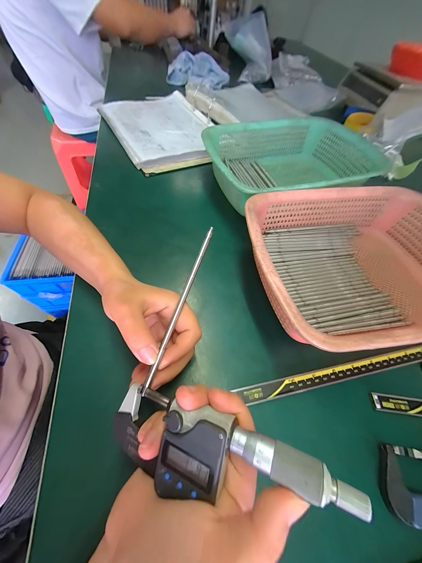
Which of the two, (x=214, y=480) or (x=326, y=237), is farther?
(x=326, y=237)

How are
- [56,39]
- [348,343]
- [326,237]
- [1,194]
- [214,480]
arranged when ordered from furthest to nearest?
[56,39] → [326,237] → [1,194] → [348,343] → [214,480]

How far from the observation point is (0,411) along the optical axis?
214 millimetres

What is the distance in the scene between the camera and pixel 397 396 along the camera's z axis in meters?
0.213

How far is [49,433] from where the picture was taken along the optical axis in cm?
17.8

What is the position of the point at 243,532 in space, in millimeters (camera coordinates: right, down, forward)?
(16, 121, 95)

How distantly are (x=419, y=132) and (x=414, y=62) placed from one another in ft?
0.967

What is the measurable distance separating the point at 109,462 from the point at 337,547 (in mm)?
203

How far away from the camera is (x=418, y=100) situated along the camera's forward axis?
1.625 ft

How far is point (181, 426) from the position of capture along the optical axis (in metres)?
0.126

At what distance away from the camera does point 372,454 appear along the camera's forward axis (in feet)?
0.613

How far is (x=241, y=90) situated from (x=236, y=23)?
30.1cm

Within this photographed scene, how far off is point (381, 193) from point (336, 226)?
2.88 inches

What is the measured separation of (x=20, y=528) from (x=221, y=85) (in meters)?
1.059

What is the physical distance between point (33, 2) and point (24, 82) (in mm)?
1167

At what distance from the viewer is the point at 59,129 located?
882mm

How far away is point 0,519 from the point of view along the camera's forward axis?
0.732ft

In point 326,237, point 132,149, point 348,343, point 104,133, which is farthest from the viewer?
point 104,133

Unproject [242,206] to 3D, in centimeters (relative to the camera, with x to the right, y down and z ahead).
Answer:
(5.4, -12.7, 33.3)

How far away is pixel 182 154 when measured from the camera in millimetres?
424

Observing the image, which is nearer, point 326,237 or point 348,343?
point 348,343

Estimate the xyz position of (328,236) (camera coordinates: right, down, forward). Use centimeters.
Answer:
(19.2, -7.3, 32.1)

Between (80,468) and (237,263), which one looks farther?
(237,263)
